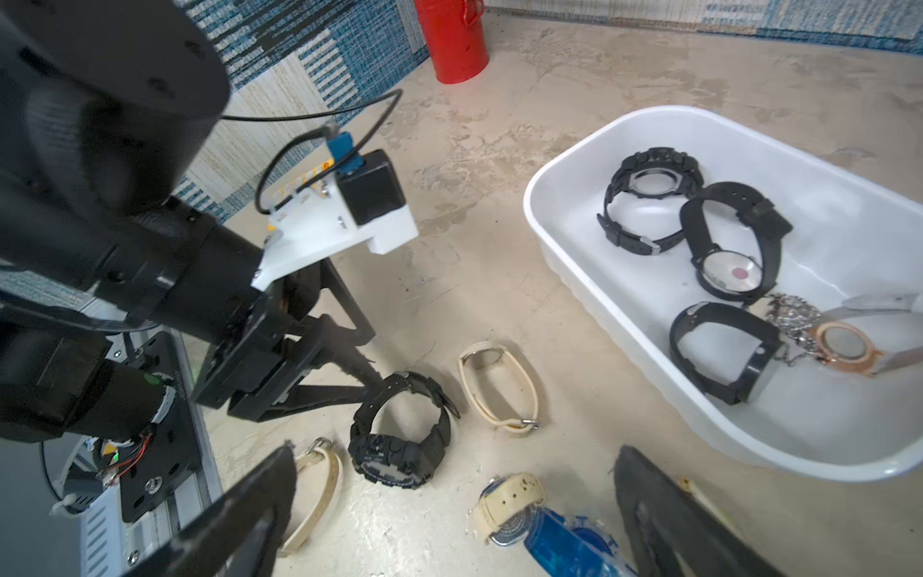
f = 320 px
Moving straight along its axis, the tool tip reaches the level of the blue watch located at (559,539) after 2.4 cm.
Measured against the claw, the blue watch located at (559,539) lies right.
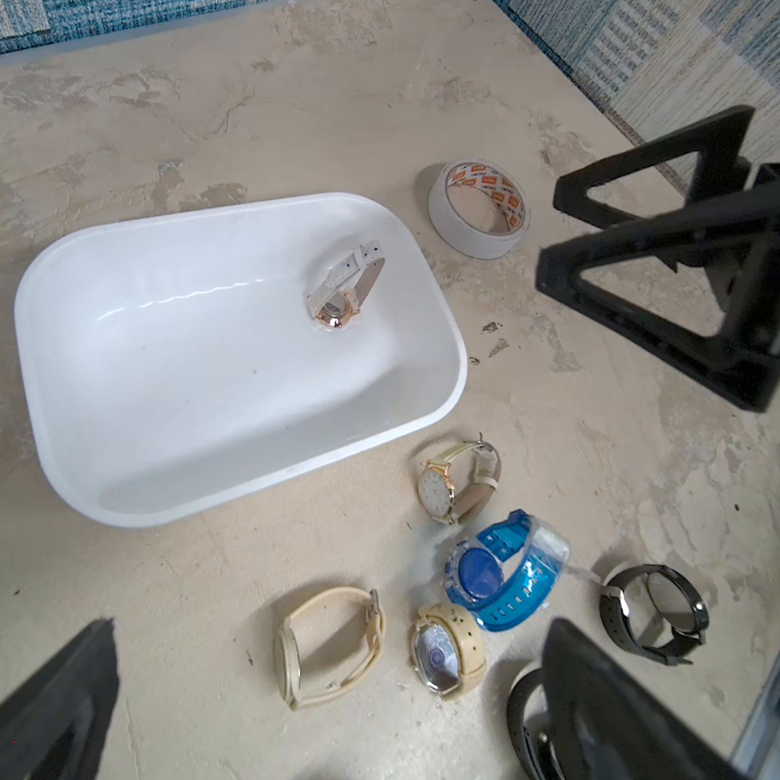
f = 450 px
Moving straight along its axis, the tool tip reaches the level of the watch located at (340,292) after 25.3 cm.
Measured against the claw, the tape roll located at (478,208) lies right.
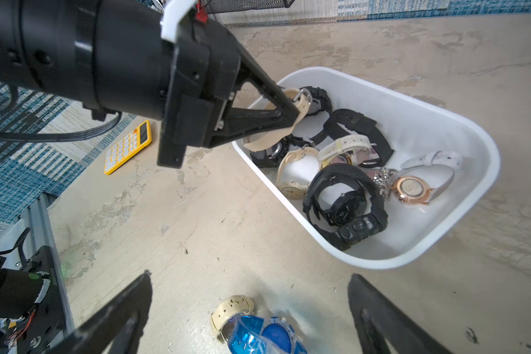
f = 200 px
Moving straight along its axis, the tool tip reaches the level of the cream watch located at (266,141) after 12.0 cm.
Measured against the claw, the box located at (399,263) lies right.
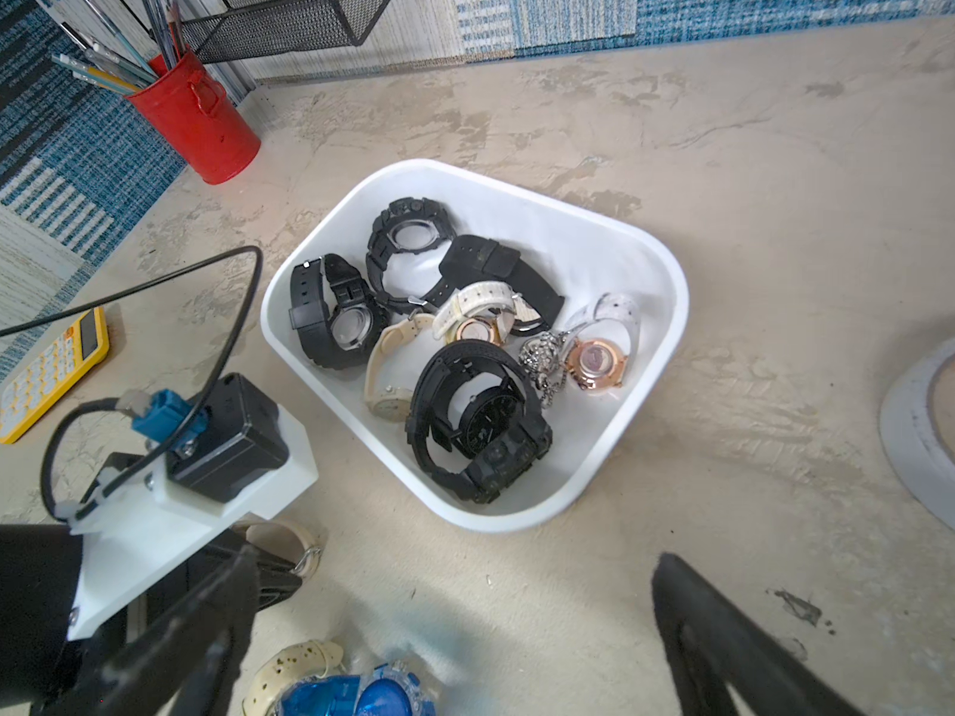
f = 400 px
Moving straight along its axis, the tool tip reaches the level of the white storage box located at (572,236) after 18.2 cm.
Measured against the claw, the white storage box located at (572,236) lies right.
